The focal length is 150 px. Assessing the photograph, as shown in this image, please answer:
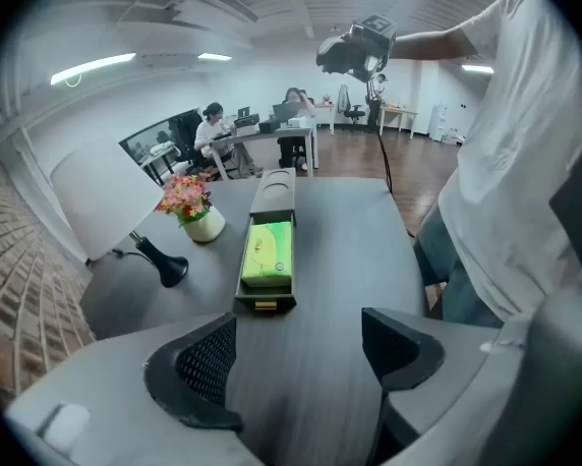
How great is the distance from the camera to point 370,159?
2277 mm

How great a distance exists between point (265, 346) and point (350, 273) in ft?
0.737

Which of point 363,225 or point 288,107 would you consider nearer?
point 363,225

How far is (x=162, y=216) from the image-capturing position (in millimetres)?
591

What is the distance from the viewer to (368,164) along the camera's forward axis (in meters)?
2.155

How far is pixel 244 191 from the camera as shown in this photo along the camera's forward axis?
1.984 feet

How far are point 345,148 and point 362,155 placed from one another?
1.503ft

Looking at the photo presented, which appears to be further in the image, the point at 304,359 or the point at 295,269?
the point at 295,269

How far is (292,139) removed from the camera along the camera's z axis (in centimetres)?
195.5

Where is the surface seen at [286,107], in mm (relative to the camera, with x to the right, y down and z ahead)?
(-51, -1248, 1271)

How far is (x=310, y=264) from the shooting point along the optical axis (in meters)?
0.345

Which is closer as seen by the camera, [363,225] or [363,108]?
[363,225]

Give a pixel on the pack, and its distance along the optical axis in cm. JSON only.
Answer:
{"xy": [267, 254], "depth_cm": 29.3}

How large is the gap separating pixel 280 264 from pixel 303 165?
2.161 meters

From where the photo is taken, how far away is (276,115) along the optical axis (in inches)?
51.77

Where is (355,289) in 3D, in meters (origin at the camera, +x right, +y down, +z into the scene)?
(0.131, 0.116, 0.289)

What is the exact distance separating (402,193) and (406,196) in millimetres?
68

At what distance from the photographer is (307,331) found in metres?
0.251
